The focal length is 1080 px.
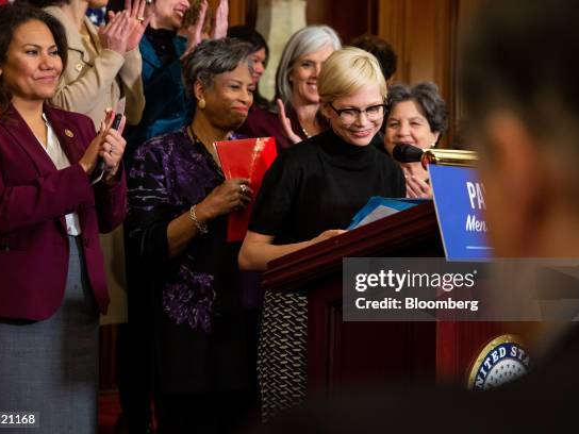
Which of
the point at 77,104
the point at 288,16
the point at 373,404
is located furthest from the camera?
the point at 288,16

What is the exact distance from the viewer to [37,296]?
3084 millimetres

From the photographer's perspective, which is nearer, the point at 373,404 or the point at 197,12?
the point at 373,404

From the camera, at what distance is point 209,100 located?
373 centimetres

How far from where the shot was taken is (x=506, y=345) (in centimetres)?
214

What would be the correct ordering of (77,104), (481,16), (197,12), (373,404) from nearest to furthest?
(373,404) → (481,16) → (77,104) → (197,12)

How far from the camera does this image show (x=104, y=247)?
3922mm

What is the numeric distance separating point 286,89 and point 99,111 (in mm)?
806

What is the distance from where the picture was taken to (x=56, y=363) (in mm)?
3180

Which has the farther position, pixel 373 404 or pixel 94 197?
pixel 94 197

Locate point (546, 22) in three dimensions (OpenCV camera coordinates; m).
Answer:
(0.15, -0.12, 0.65)

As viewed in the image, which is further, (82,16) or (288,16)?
(288,16)

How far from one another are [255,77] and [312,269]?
1872 millimetres

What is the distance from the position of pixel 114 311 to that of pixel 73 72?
87 cm

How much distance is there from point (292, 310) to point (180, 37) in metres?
2.12

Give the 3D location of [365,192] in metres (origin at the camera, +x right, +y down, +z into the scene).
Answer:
(0.21, -0.07, 3.00)

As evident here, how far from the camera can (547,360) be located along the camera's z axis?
0.59m

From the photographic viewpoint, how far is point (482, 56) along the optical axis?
71cm

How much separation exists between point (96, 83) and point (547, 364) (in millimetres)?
3369

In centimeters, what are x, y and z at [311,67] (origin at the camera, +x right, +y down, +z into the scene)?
(9, -60, 431)

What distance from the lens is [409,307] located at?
7.01 feet

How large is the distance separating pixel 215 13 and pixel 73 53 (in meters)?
0.96

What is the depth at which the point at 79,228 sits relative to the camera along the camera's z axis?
3.23 m
